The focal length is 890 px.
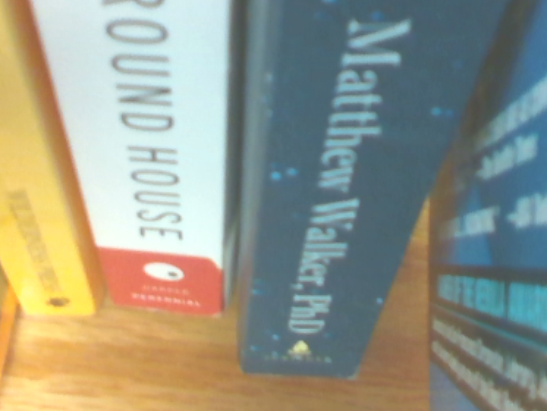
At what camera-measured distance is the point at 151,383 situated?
0.506 feet

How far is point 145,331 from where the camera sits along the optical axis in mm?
157

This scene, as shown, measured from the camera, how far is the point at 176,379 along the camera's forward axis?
0.511 feet

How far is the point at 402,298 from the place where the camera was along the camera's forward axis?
0.174 m

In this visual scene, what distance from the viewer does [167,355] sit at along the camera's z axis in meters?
0.157

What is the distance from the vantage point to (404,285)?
6.89 inches
